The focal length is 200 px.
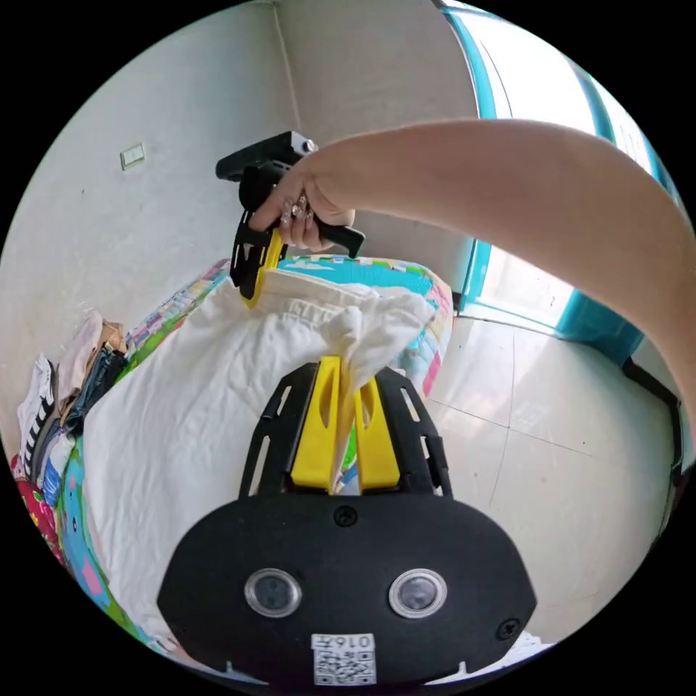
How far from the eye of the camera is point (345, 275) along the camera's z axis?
0.62m

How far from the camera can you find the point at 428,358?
44.9 centimetres
